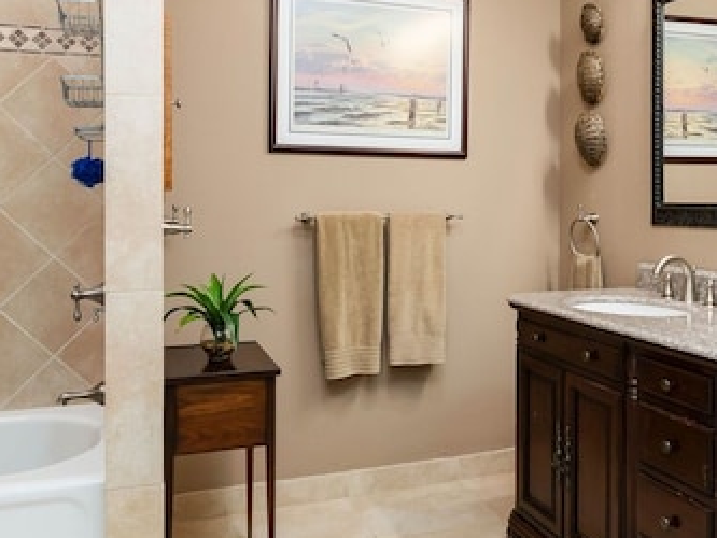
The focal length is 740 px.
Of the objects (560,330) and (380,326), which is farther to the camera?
(380,326)

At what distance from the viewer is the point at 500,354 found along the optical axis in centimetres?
339

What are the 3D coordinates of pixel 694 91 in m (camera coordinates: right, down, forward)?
(1.19, -0.63, 2.47)

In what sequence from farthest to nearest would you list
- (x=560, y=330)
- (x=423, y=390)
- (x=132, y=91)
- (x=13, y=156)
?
(x=423, y=390) > (x=13, y=156) > (x=560, y=330) > (x=132, y=91)

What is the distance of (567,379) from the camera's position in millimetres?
2313

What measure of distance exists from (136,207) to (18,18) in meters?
1.25

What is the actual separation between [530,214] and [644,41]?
95 cm

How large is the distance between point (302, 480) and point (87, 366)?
96 cm

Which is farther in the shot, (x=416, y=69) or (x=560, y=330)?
(x=416, y=69)

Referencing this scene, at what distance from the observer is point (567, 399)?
2320 mm

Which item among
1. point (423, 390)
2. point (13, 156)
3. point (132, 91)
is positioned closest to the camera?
point (132, 91)

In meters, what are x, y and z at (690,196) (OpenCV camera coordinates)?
(1.18, -0.26, 2.52)

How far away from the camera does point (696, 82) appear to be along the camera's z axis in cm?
246

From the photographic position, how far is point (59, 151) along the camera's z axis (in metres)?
2.80

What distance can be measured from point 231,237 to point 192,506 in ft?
3.42

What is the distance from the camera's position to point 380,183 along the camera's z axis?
123 inches

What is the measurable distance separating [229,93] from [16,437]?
1429 millimetres

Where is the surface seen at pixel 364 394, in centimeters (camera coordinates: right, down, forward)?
(4, 53, 320)

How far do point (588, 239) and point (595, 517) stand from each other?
51.5 inches

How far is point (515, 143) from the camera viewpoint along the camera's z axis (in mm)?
3298

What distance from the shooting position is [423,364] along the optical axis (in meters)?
3.19

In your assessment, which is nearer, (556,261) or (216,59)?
(216,59)

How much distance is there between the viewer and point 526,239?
3.37 meters
